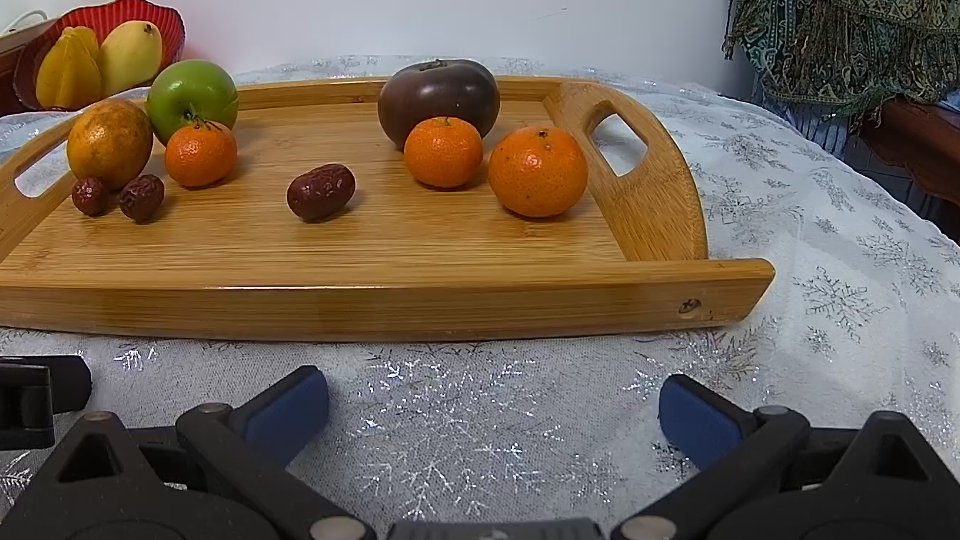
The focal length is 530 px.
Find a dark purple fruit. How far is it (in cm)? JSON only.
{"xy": [459, 89], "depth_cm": 26.7}
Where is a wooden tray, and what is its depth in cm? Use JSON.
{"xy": [372, 279], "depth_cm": 15.9}
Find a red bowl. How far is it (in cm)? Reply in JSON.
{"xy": [106, 17], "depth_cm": 49.7}
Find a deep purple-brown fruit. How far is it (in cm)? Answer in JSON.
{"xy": [142, 194], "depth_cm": 21.2}
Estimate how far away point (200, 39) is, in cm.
60.5
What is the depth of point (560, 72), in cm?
54.9
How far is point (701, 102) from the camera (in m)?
0.504
